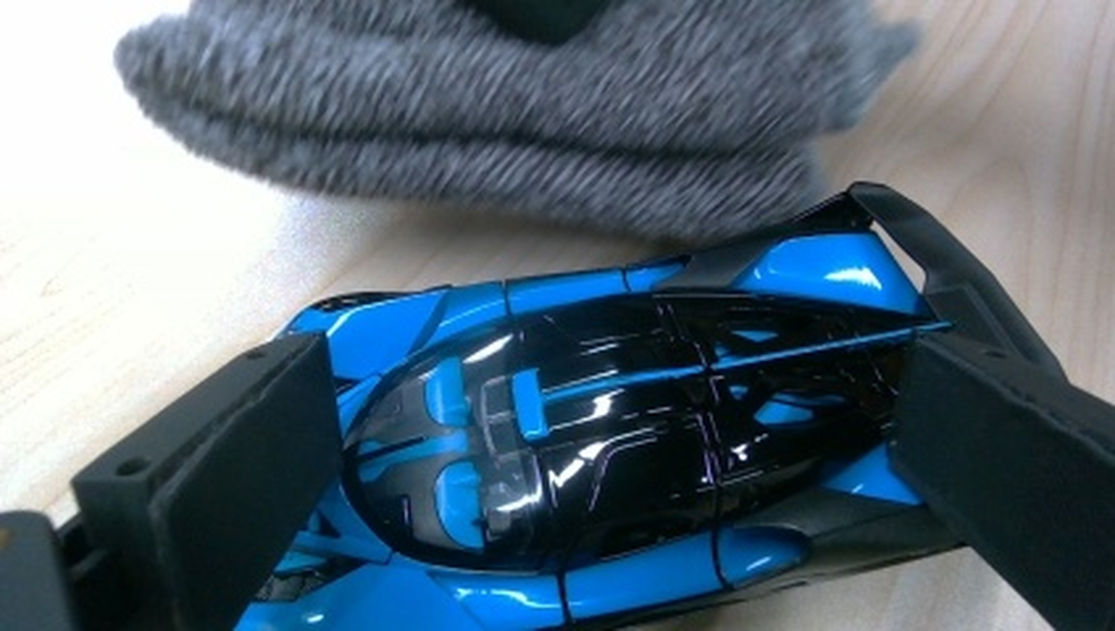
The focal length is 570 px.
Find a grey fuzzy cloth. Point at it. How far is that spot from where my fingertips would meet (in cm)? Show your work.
Where the fingertips would meet: pixel (606, 353), depth ≈ 11.4 cm
Grey fuzzy cloth: pixel (637, 130), depth ≈ 10.9 cm
Ahead = object depth − fingertip depth = 10.9 − 11.4 = -0.5 cm
Right of the fingertips ≈ 0.6 cm
Down from the fingertips ≈ -4.3 cm
Total distance = √(ahead² + right² + down²) = √((-0.5)² + 0.6² + (-4.3)²) = 4.4 cm
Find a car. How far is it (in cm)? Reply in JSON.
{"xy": [616, 424], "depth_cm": 8.7}
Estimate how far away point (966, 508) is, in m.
0.070
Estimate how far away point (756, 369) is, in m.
0.095
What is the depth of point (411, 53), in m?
0.103
